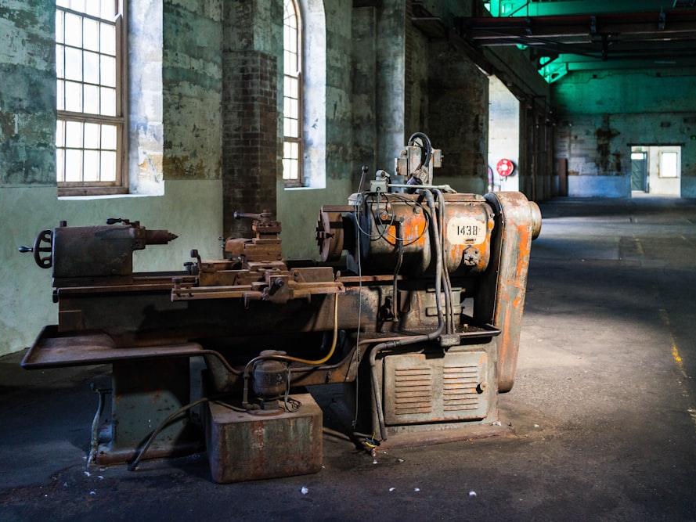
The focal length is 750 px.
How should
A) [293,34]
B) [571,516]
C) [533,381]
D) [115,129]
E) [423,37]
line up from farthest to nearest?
1. [423,37]
2. [293,34]
3. [115,129]
4. [533,381]
5. [571,516]

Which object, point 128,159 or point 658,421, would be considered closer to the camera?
point 658,421

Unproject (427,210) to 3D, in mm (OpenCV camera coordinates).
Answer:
(463, -295, 4360)

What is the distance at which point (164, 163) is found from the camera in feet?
28.4

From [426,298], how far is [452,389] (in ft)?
1.84

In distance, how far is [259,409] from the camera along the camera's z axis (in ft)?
12.6

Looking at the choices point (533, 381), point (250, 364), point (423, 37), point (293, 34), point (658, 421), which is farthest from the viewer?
point (423, 37)

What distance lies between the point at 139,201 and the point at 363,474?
5353 millimetres

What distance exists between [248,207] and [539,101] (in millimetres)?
25253

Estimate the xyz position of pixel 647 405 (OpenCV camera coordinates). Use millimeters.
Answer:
(1988, 955, 4969)

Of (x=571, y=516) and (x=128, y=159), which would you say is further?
(x=128, y=159)

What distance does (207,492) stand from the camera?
11.6 feet

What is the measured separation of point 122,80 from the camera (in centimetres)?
847

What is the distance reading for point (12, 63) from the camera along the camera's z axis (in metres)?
6.35

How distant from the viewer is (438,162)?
479 centimetres

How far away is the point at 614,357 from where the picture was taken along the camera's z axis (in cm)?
623

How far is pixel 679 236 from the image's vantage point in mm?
16137

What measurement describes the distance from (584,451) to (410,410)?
98cm

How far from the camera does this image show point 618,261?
40.2ft

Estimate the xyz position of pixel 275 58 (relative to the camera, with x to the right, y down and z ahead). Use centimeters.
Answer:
(-98, -273, 1016)

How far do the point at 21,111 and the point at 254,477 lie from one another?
14.2ft

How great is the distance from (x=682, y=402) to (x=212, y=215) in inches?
249

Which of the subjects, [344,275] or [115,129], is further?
[115,129]
